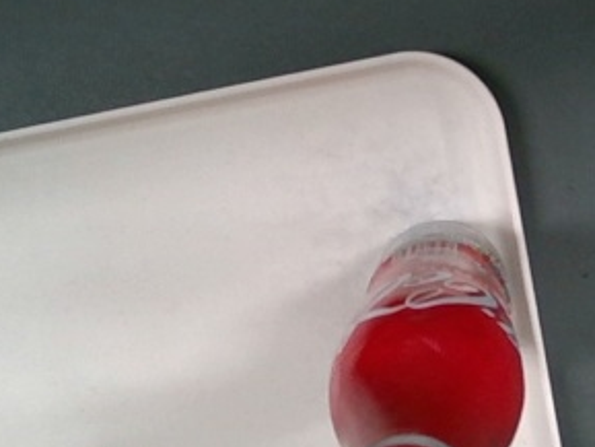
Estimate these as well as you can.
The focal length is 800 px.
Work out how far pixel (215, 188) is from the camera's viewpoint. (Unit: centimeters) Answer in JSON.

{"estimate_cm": 31.8}

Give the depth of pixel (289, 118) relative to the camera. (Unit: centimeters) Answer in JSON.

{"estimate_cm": 30.8}

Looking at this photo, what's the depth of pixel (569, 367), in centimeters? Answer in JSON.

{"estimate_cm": 30.6}

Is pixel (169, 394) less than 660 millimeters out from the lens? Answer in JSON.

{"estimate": true}

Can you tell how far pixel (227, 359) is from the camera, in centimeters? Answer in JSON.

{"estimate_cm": 33.0}

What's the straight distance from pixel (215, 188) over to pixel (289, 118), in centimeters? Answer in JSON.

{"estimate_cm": 4.0}

